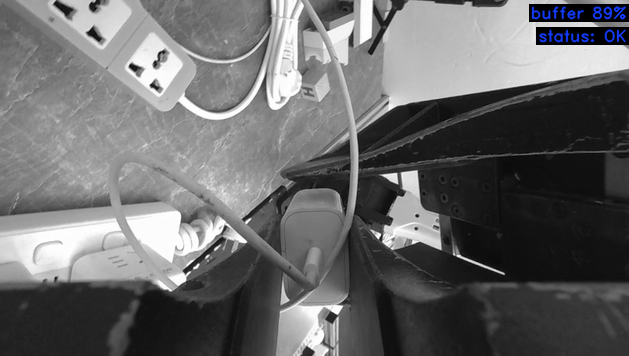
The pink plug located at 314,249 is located 0.9 in from the end effector's fingertips.
